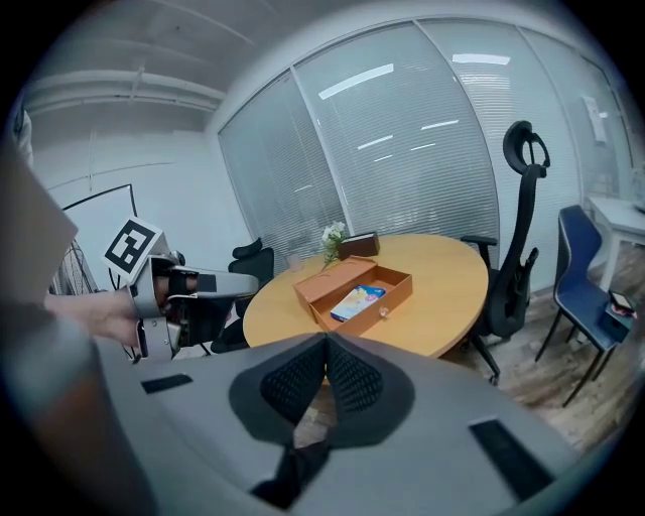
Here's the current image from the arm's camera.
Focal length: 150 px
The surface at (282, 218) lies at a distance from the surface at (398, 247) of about 104.5 centimeters.
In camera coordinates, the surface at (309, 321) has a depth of 39.6 centimeters.
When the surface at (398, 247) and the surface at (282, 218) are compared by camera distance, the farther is the surface at (282, 218).
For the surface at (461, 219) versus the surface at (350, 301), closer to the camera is the surface at (350, 301).
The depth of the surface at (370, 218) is 105.9 centimeters.
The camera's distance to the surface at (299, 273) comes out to 84.2 centimeters.
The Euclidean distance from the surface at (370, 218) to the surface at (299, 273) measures 64.2 centimeters.
